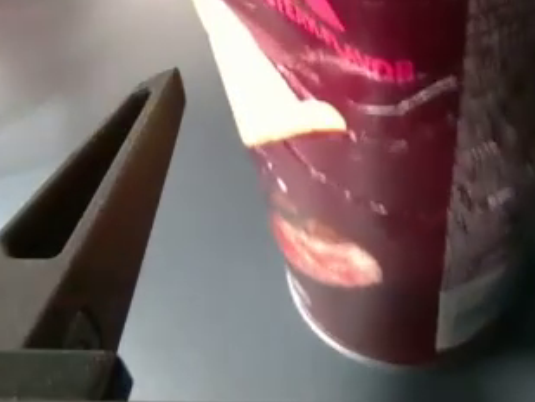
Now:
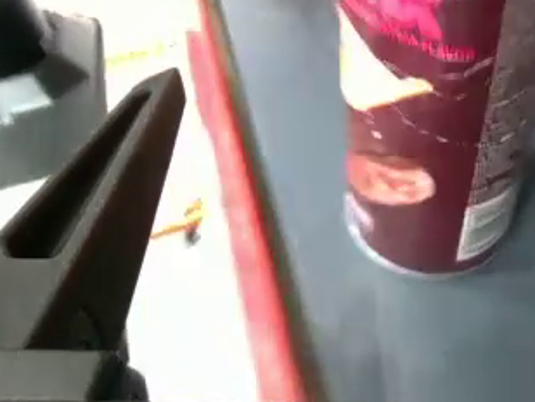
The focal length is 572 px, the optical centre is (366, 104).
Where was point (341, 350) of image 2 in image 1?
out of view
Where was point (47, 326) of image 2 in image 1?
on the gripper
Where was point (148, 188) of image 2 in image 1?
on the gripper
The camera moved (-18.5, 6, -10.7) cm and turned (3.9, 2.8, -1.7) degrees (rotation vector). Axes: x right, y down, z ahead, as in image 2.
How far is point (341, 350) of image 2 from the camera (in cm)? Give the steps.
Same point in image 1: out of view, so can't triangulate
Estimated depth ≈ 20.1 cm
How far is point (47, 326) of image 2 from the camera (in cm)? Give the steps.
Same point in image 1: it moves with the camera, so can't triangulate
Estimated depth ≈ 6.8 cm
